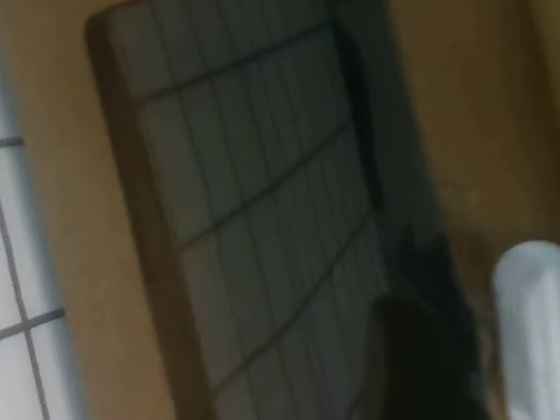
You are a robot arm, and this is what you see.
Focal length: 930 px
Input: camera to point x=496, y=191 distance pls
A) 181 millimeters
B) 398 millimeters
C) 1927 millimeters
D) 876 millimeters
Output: A)
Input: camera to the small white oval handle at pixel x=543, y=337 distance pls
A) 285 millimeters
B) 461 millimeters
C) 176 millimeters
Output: C)
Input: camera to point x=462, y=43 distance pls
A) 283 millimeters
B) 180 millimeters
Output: B)
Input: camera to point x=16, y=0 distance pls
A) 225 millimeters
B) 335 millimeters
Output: A)
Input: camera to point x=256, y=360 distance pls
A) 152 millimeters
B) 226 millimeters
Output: B)
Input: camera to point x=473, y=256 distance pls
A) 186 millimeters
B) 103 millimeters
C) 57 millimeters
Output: A)
